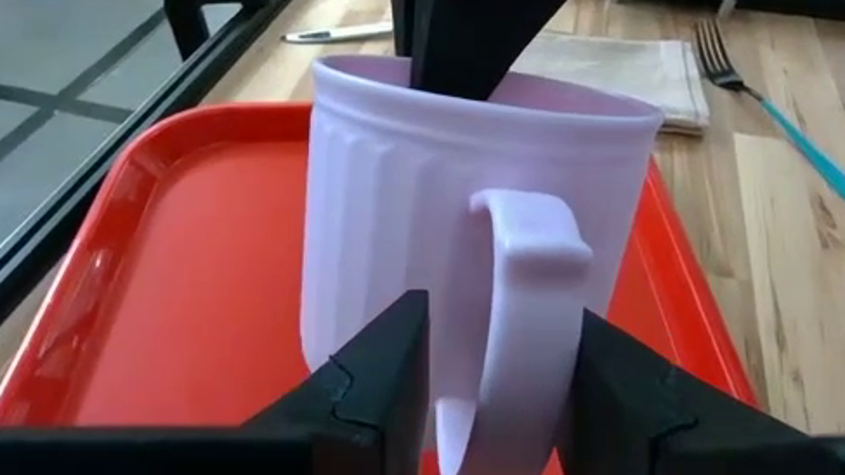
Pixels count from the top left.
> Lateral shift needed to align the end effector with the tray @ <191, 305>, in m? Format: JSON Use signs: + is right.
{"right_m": -0.153}
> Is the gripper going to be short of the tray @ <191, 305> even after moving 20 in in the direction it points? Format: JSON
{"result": false}
